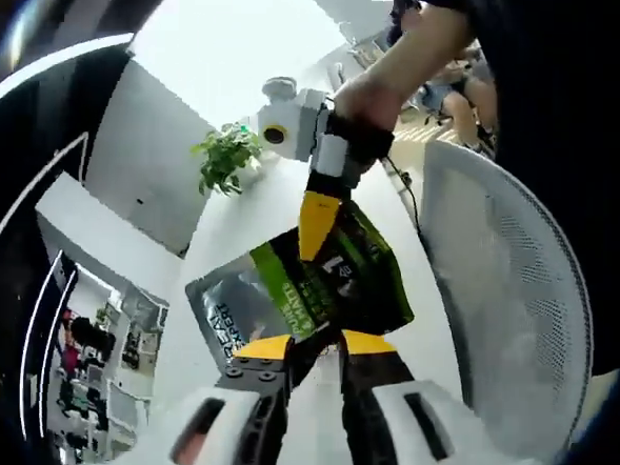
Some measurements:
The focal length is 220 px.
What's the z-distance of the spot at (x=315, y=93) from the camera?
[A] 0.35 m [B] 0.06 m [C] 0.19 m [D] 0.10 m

[C]

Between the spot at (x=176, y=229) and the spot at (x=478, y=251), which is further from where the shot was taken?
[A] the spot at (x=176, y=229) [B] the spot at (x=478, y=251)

[A]

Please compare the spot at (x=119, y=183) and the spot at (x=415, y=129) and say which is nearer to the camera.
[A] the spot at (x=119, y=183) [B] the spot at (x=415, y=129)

[B]

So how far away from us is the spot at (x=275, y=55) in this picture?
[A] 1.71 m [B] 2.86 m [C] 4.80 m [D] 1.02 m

[A]

